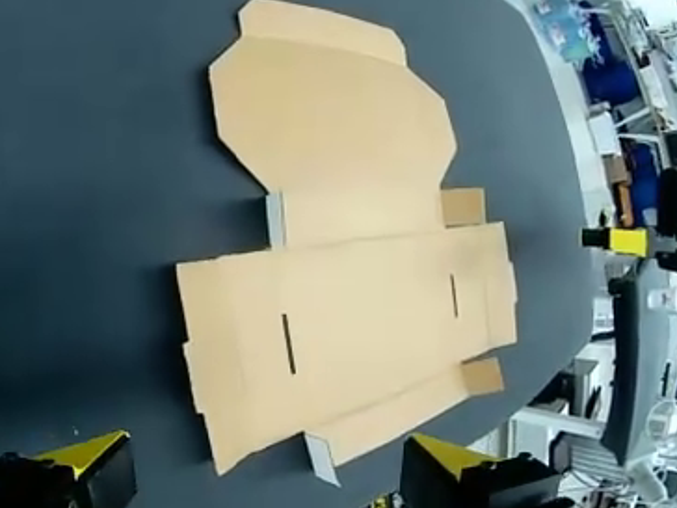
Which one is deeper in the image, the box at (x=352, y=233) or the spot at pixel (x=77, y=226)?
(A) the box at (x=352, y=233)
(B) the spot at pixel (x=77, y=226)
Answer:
A
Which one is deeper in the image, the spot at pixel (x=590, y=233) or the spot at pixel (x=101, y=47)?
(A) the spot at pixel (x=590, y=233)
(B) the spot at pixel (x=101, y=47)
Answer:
A
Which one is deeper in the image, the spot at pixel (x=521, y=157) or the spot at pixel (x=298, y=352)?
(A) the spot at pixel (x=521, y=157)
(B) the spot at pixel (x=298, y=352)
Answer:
A
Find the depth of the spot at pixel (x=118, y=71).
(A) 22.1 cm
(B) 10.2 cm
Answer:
A
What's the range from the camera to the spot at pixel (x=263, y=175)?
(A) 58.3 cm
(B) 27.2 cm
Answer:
B
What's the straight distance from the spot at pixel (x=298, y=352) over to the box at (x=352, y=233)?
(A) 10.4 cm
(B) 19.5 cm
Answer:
A
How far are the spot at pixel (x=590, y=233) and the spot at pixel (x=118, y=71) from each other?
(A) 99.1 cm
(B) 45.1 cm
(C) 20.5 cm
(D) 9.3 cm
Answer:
B
